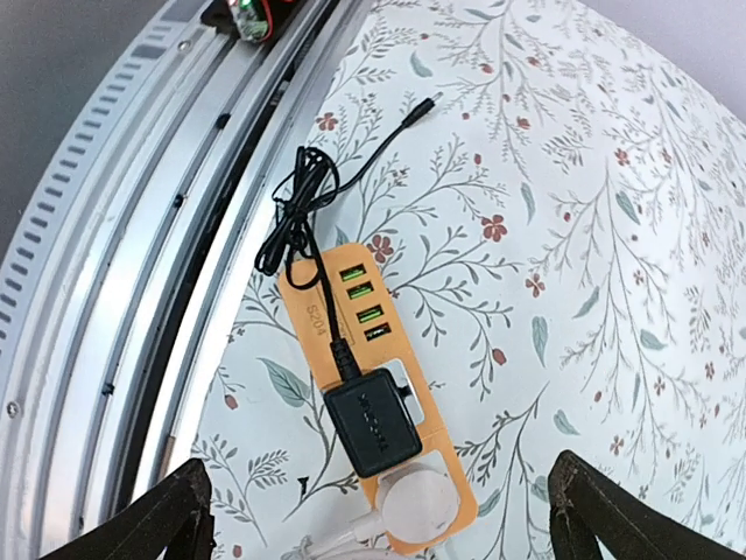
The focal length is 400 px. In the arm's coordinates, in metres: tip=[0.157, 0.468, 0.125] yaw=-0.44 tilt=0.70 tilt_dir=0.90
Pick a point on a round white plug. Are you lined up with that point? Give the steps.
Round white plug: at (417, 504)
Where the gripper would land if it went straight down: (359, 456)
Offset right in the image ~ 0.030 m
Offset up in the image ~ -0.030 m
Image right, in the arm's axes = (cos(yaw), sin(yaw)) = (cos(-0.44), sin(-0.44)) = (0.905, -0.426)
Image up, in the arm's axes = (-sin(yaw), cos(yaw)) = (0.426, 0.905)
Move = offset right * image right + offset up * image up = 0.030 * (0.905, -0.426) + (-0.030) * (0.426, 0.905) = (0.014, -0.040) m
Target = tip + move = (0.157, 0.468) + (0.014, -0.040) = (0.171, 0.428) m
Distance to move = sqrt(0.014**2 + (-0.040)**2) = 0.042 m
Lined up (within 0.02 m)? 0.042 >= 0.02, so no
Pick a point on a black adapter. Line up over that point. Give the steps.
Black adapter: at (373, 426)
Where the gripper would land if it went straight down: (359, 456)
Offset right in the image ~ 0.005 m
Offset up in the image ~ 0.010 m
Image right, in the arm's axes = (cos(yaw), sin(yaw)) = (cos(-0.44), sin(-0.44)) = (0.905, -0.426)
Image up, in the arm's axes = (-sin(yaw), cos(yaw)) = (0.426, 0.905)
Move = offset right * image right + offset up * image up = 0.005 * (0.905, -0.426) + 0.010 * (0.426, 0.905) = (0.009, 0.007) m
Target = tip + move = (0.157, 0.468) + (0.009, 0.007) = (0.166, 0.475) m
Distance to move = sqrt(0.009**2 + 0.007**2) = 0.011 m
Lined up before the move (within 0.02 m)? 0.011 < 0.02, so yes
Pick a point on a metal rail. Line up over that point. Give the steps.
Metal rail: at (175, 233)
Where the gripper would land if it went straight down: (359, 456)
Offset right in the image ~ -0.096 m
Offset up in the image ~ 0.108 m
Image right, in the arm's axes = (cos(yaw), sin(yaw)) = (cos(-0.44), sin(-0.44)) = (0.905, -0.426)
Image up, in the arm's axes = (-sin(yaw), cos(yaw)) = (0.426, 0.905)
Move = offset right * image right + offset up * image up = -0.096 * (0.905, -0.426) + 0.108 * (0.426, 0.905) = (-0.041, 0.139) m
Target = tip + move = (0.157, 0.468) + (-0.041, 0.139) = (0.116, 0.607) m
Distance to move = sqrt((-0.041)**2 + 0.139**2) = 0.145 m
Lined up before the move (within 0.02 m)? 0.145 >= 0.02, so no
